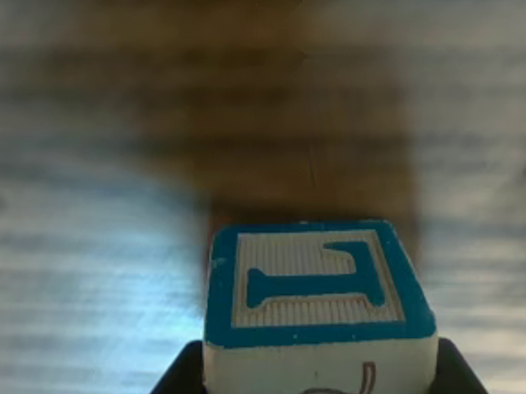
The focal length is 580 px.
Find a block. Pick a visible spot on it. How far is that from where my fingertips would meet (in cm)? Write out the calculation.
Where the fingertips would meet: at (304, 374), depth ≈ 9.5 cm
Block: at (321, 342), depth ≈ 7.4 cm
Ahead = object depth − fingertip depth = 7.4 − 9.5 = -2.1 cm
Right of the fingertips ≈ 0.2 cm
Down from the fingertips ≈ -1.2 cm
Distance = √(ahead² + right² + down²) = √((-2.1)² + 0.2² + (-1.2)²) = 2.4 cm
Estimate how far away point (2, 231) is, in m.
0.094
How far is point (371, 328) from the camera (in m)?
0.076
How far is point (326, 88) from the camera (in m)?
0.088
